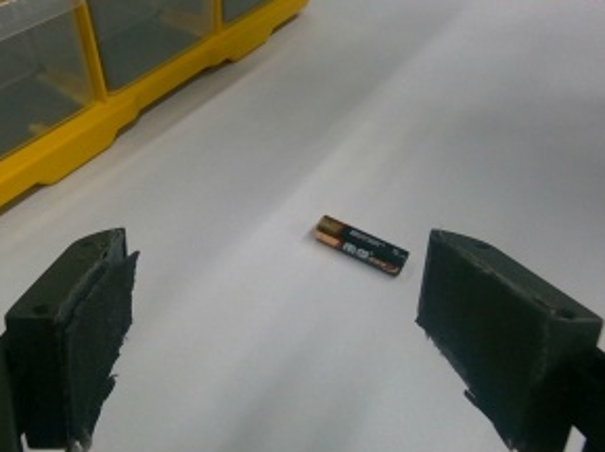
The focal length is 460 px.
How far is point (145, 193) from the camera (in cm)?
28.0
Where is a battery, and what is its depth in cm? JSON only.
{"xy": [335, 235], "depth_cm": 24.6}
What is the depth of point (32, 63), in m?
0.245
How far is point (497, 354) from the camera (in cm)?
7.9
